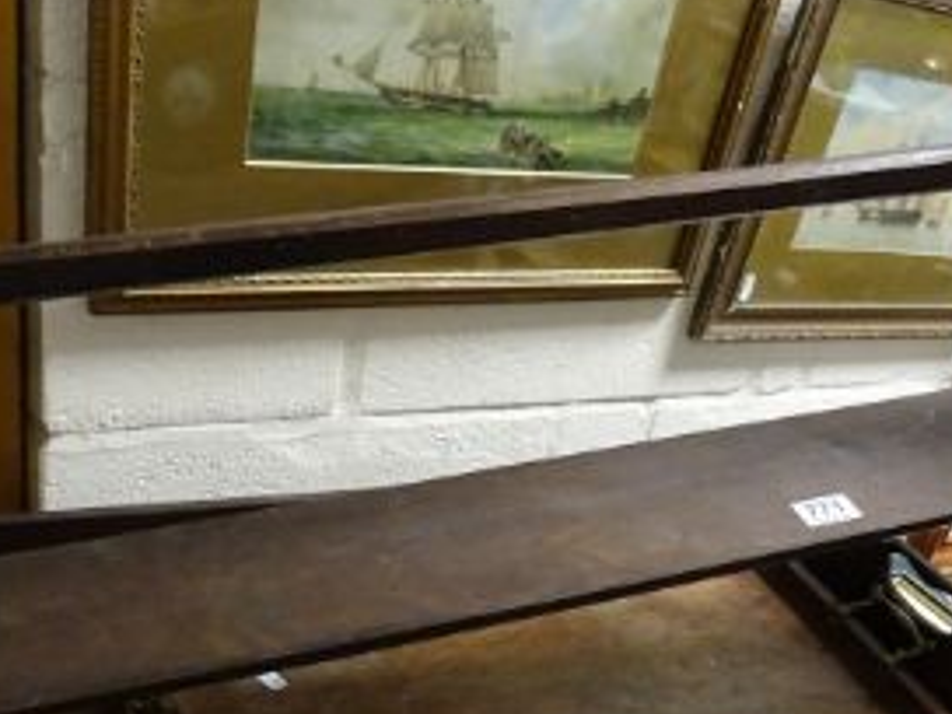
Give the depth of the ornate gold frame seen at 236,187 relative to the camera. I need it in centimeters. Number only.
117.9
